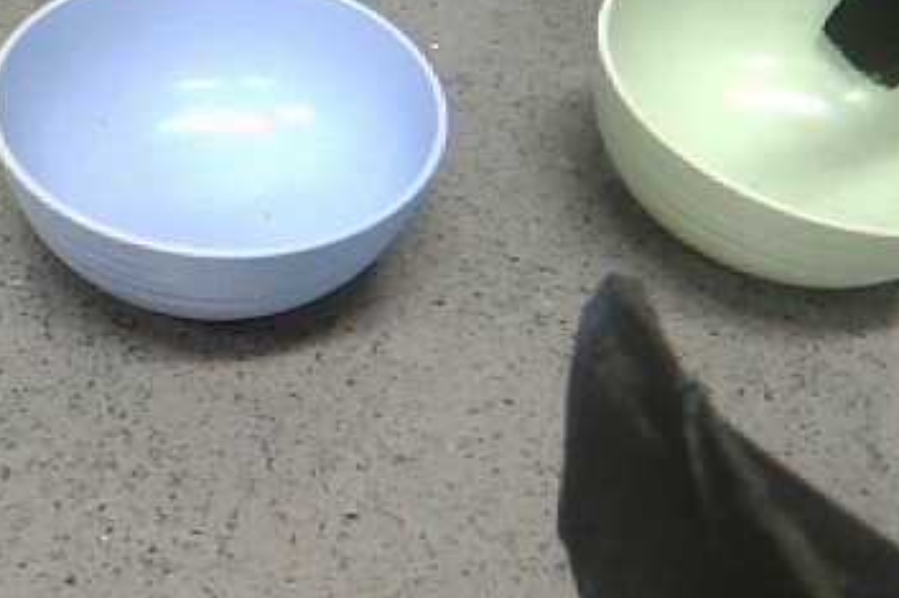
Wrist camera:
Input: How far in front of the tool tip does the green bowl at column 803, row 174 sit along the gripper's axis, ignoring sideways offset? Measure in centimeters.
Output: 30 cm in the pointing direction.
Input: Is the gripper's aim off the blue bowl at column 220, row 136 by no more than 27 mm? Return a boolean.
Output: False
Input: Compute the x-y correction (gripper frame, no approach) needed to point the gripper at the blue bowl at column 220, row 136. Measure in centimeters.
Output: To line the gripper up with the blue bowl at column 220, row 136 in its own frame, it should move 1 cm to the left and 7 cm down.
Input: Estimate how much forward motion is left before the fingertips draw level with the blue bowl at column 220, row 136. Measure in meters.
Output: Approximately 0.29 m.
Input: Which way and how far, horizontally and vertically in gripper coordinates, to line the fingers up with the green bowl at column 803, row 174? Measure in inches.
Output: Go 7 in to the right and 3 in down.
